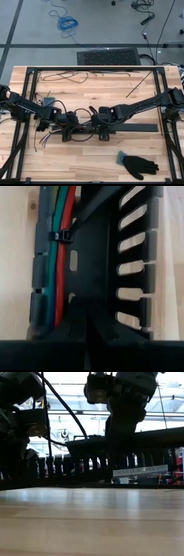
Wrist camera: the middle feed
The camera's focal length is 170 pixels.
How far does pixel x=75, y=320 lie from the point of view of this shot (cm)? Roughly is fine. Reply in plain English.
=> Seen from the camera, pixel x=75, y=320 lies at a depth of 7 cm.
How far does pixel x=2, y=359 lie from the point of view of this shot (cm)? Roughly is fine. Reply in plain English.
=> Seen from the camera, pixel x=2, y=359 lies at a depth of 3 cm.
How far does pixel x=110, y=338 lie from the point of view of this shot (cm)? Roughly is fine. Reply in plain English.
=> Seen from the camera, pixel x=110, y=338 lies at a depth of 6 cm.
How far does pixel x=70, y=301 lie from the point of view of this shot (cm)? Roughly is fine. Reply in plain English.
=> Seen from the camera, pixel x=70, y=301 lies at a depth of 11 cm.
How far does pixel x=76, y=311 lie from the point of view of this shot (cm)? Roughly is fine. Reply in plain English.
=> Seen from the camera, pixel x=76, y=311 lies at a depth of 9 cm.
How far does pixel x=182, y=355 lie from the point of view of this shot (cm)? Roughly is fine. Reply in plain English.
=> Seen from the camera, pixel x=182, y=355 lies at a depth of 4 cm.
